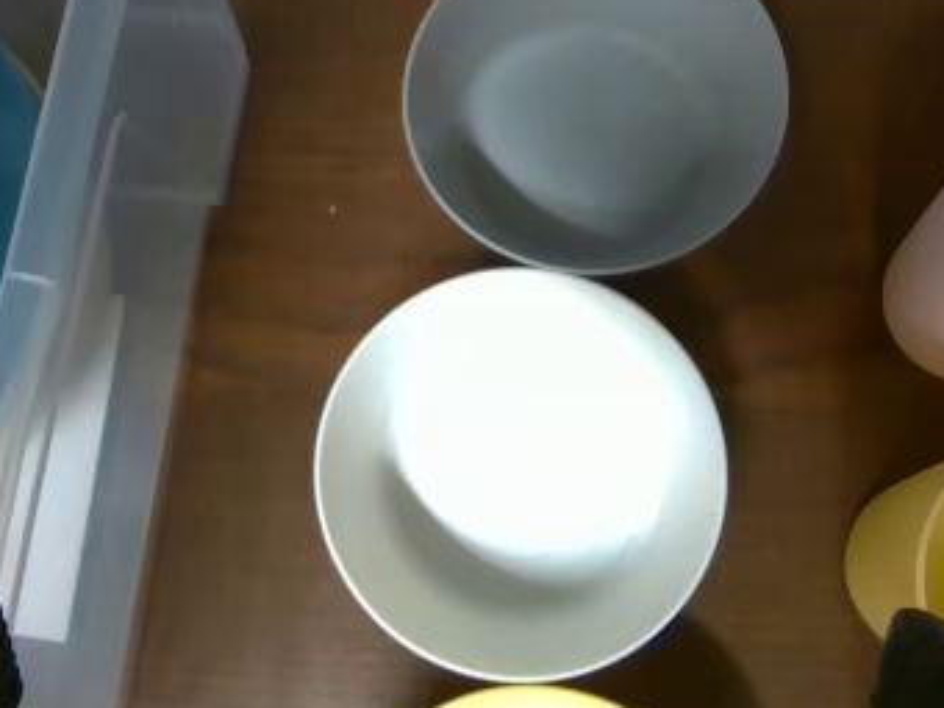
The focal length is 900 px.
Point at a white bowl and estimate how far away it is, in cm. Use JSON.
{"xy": [523, 459], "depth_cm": 30.4}
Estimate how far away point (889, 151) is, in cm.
31.2
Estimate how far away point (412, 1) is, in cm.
34.4
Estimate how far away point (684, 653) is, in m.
0.290
